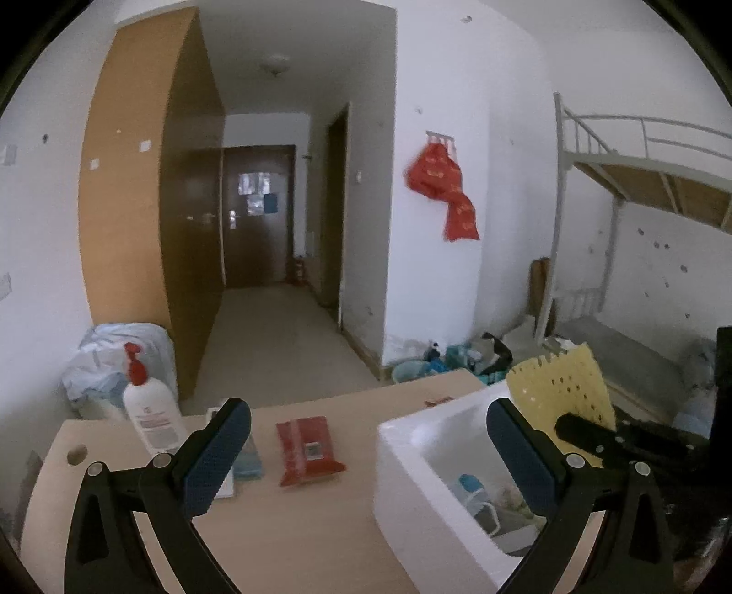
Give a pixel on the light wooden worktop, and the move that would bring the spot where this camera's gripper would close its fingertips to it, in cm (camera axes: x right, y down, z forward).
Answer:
(320, 526), offset (-5.6, 21.5, 13.6)

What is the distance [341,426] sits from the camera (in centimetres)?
44.2

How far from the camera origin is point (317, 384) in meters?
1.812

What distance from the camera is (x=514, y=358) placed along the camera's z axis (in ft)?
5.600

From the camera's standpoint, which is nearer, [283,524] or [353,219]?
[283,524]

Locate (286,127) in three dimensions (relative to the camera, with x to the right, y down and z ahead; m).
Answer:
(-1.128, -2.638, 3.137)

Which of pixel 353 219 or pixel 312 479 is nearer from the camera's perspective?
pixel 312 479

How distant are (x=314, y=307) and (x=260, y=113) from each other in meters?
2.843

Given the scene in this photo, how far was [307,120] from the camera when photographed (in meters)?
3.187

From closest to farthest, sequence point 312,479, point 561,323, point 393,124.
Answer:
point 312,479 < point 393,124 < point 561,323

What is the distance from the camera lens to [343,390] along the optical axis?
5.780 feet

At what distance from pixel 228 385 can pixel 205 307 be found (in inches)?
36.98

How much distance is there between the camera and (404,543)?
0.200 meters

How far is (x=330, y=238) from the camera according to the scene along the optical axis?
2677mm

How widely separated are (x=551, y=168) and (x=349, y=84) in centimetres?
186.8

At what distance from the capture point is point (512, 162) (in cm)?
163.4

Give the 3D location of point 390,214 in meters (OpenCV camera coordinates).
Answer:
(0.127, -0.573, 1.480)

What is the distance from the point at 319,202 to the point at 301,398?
7.210ft
